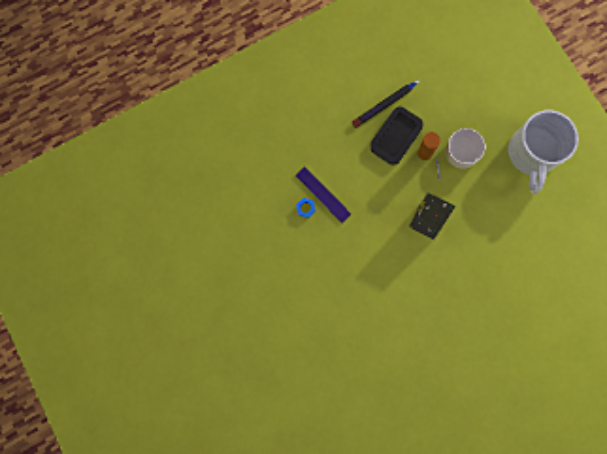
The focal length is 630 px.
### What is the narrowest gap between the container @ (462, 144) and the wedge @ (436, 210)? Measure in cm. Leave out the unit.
7

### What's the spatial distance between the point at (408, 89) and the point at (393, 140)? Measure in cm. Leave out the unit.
8

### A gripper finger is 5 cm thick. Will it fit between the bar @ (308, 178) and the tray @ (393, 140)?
Yes.

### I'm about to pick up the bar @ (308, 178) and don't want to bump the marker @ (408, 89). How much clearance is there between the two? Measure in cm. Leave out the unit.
10

